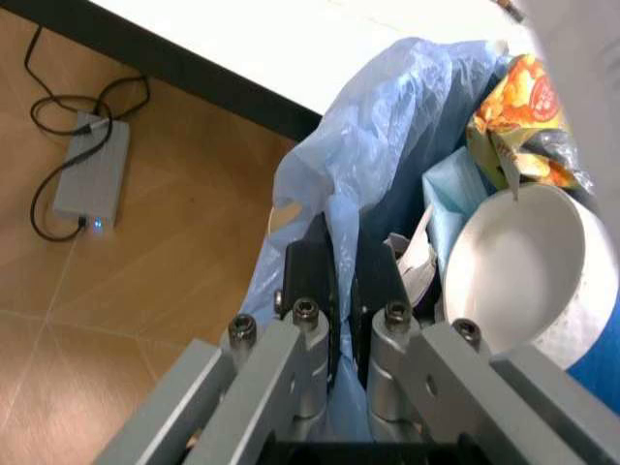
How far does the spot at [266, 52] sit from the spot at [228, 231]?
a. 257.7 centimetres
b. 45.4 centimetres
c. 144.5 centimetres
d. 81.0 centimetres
d
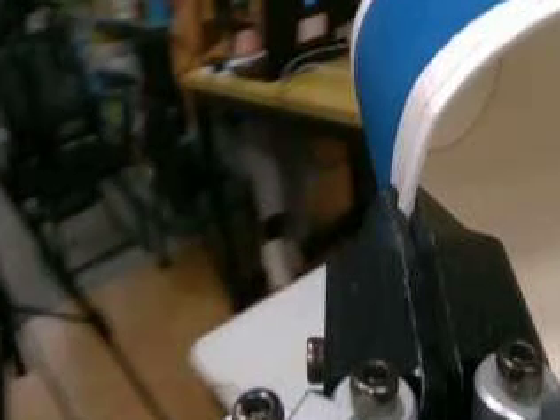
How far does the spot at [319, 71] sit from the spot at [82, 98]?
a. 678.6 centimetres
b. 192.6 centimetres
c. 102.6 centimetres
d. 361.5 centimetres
b
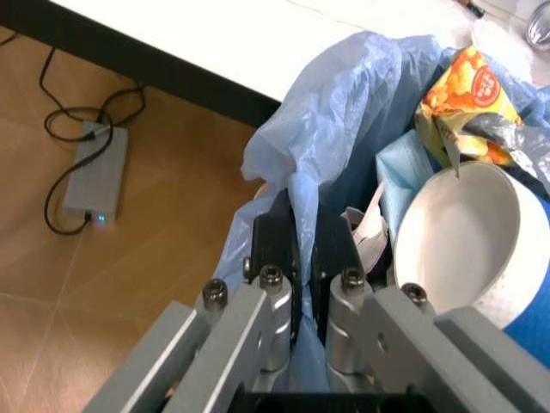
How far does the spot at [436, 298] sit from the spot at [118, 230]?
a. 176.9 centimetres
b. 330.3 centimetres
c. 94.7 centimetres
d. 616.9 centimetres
c
